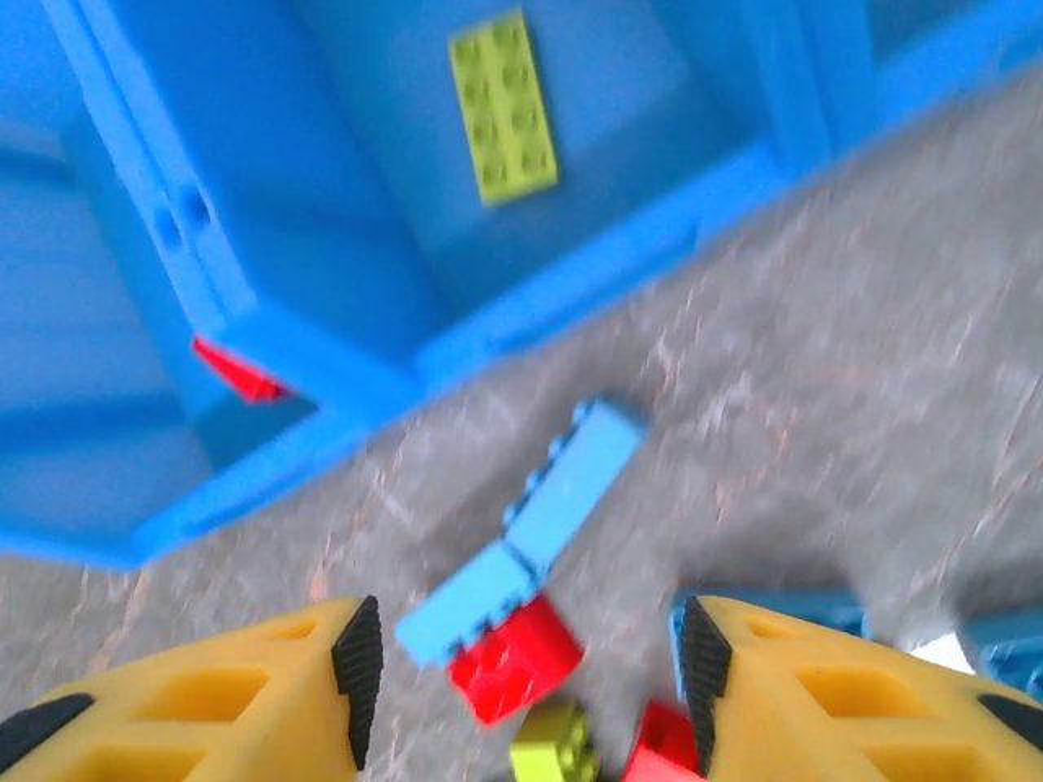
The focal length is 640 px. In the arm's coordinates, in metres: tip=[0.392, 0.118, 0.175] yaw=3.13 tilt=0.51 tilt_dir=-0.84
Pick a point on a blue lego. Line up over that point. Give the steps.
Blue lego: at (592, 455)
Going straight down, the gripper lands at: (679, 446)
Gap right in the image ≈ -0.025 m
Gap up in the image ≈ 0.001 m
Image right, in the arm's axes = (cos(yaw), sin(yaw)) = (cos(3.13), sin(3.13)) = (-1.000, 0.012)
Image up, in the arm's axes = (-sin(yaw), cos(yaw)) = (-0.012, -1.000)
Move = gap right · image right + gap up · image up = -0.025 · (-1.000, 0.012) + 0.001 · (-0.012, -1.000) = (0.025, -0.001) m
New position = tip + move = (0.392, 0.118) + (0.025, -0.001) = (0.417, 0.117) m
Distance to move = √(0.025² + (-0.001)²) = 0.025 m
Lined up before the move (within 0.02 m)? 0.025 ≥ 0.02, so no
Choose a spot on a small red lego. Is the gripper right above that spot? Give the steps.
Small red lego: at (527, 655)
Going straight down, the gripper lands at: (679, 446)
Gap right in the image ≈ -0.054 m
Gap up in the image ≈ -0.085 m
Image right, in the arm's axes = (cos(yaw), sin(yaw)) = (cos(3.13), sin(3.13)) = (-1.000, 0.012)
Image up, in the arm's axes = (-sin(yaw), cos(yaw)) = (-0.012, -1.000)
Move = gap right · image right + gap up · image up = -0.054 · (-1.000, 0.012) + (-0.085) · (-0.012, -1.000) = (0.055, 0.084) m
New position = tip + move = (0.392, 0.118) + (0.055, 0.084) = (0.447, 0.202) m
Distance to move = √(0.055² + 0.084²) = 0.100 m
Lined up (within 0.02 m)? 0.100 ≥ 0.02, so no
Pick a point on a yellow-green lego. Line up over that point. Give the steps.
Yellow-green lego: at (491, 56)
Going straight down, the gripper lands at: (679, 446)
Gap right in the image ≈ -0.070 m
Gap up in the image ≈ 0.146 m
Image right, in the arm's axes = (cos(yaw), sin(yaw)) = (cos(3.13), sin(3.13)) = (-1.000, 0.012)
Image up, in the arm's axes = (-sin(yaw), cos(yaw)) = (-0.012, -1.000)
Move = gap right · image right + gap up · image up = -0.070 · (-1.000, 0.012) + 0.146 · (-0.012, -1.000) = (0.068, -0.147) m
New position = tip + move = (0.392, 0.118) + (0.068, -0.147) = (0.460, -0.029) m
Distance to move = √(0.068² + (-0.147)²) = 0.162 m
Lined up before the move (within 0.02 m)? 0.162 ≥ 0.02, so no
